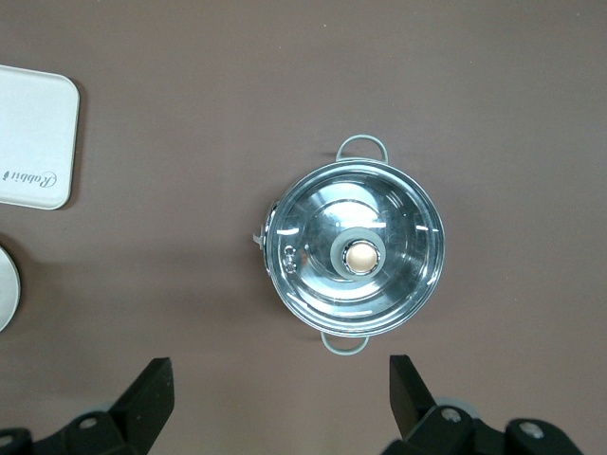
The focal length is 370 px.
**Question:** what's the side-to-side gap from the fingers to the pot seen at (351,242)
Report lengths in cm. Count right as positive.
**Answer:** +7.4

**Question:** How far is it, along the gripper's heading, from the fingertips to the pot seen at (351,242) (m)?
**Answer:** 0.328

